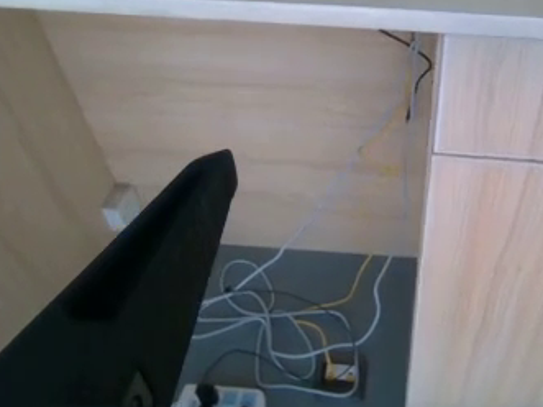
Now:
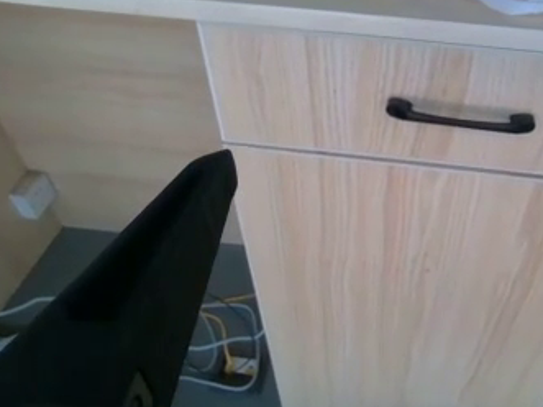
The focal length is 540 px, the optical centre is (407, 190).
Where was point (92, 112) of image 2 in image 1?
[188, 124]
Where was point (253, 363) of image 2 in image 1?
[353, 370]
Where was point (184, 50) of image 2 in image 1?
[291, 59]
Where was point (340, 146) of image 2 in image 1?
out of view
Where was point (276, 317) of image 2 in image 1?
[431, 324]
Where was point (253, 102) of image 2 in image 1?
[478, 112]
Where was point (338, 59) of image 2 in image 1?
out of view
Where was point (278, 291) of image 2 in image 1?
[441, 298]
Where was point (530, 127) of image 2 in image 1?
out of view
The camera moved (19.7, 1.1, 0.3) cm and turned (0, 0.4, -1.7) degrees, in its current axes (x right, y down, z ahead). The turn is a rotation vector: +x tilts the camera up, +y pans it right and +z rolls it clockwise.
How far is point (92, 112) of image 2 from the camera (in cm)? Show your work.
In image 1: (188, 124)
Lens distortion: small
With the camera's turn undone = (188, 124) rotated by (0, -0.4, 1.7) degrees = (186, 117)
Parallax in x = 186 - 92 = 94 px
Pixels from centre = 186 - 407 = -221 px
Depth = (focal length · move right - pixels from centre · move ahead) / parallax = (540 · 19.7 - (-221) · 0.3) / 94 = (10638 - (-66.3)) / 94 = 10704.3 / 94 = 113.9 cm
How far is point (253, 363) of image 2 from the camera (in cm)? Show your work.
In image 1: (353, 370)
Lens distortion: small
With the camera's turn undone = (353, 370) rotated by (0, -0.4, 1.7) degrees = (344, 368)
Parallax in x = 344 - 253 = 91 px
Pixels from centre = 344 - 407 = -63 px
Depth = (focal length · move right - pixels from centre · move ahead) / parallax = (540 · 19.7 - (-63) · 0.3) / 91 = (10638 - (-18.9)) / 91 = 10656.9 / 91 = 117.1 cm
